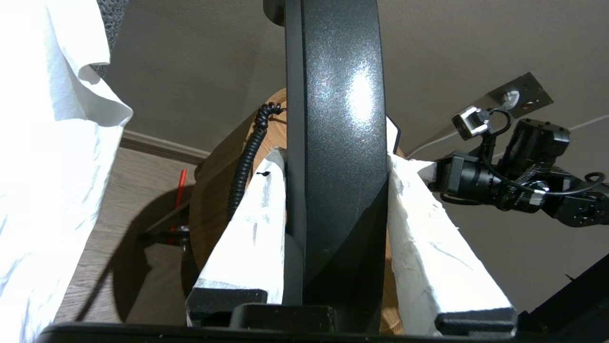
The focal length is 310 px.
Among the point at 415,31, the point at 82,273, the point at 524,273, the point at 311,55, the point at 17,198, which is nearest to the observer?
the point at 311,55

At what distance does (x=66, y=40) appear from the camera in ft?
0.532

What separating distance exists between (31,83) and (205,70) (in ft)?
1.398

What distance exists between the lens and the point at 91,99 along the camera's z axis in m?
0.202

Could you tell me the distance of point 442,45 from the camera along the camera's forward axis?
577 mm

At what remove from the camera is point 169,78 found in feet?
1.953

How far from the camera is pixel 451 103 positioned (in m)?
0.751

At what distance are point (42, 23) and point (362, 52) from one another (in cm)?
17.9

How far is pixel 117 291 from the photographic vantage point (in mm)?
737

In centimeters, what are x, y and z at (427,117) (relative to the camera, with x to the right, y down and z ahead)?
(31.2, -14.9, 80.2)

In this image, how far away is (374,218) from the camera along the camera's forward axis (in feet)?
0.317

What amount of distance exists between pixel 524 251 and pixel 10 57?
44.90 inches

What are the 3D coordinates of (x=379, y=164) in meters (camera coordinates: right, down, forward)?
(0.023, -0.004, 0.098)

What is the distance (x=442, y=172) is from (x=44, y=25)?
1.433ft

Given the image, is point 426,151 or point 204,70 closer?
point 204,70

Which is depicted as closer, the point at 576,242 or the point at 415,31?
the point at 415,31

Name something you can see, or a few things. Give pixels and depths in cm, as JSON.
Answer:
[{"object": "phone handset", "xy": [336, 142], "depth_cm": 9.6}]

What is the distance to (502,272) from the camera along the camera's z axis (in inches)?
37.31
